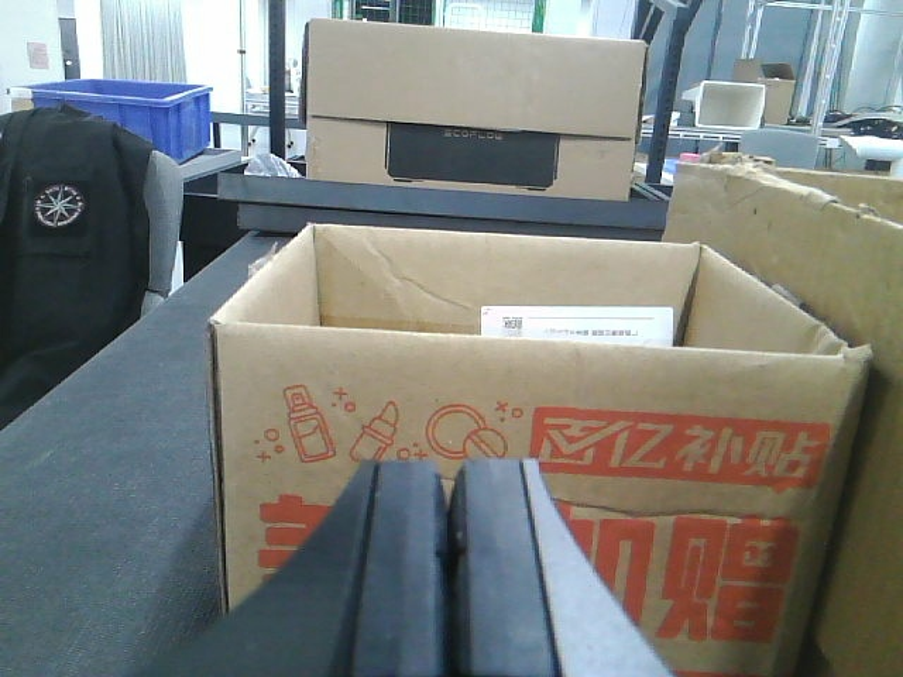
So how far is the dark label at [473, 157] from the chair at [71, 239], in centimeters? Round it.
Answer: roughly 64 centimeters
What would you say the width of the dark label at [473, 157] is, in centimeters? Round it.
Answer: roughly 7 centimeters
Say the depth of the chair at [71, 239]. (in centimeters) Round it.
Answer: roughly 110 centimeters
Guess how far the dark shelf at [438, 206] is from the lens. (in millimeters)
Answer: roughly 955 millimeters
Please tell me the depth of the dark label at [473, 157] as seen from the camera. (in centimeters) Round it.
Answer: roughly 98 centimeters
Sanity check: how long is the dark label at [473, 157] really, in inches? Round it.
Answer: roughly 10 inches
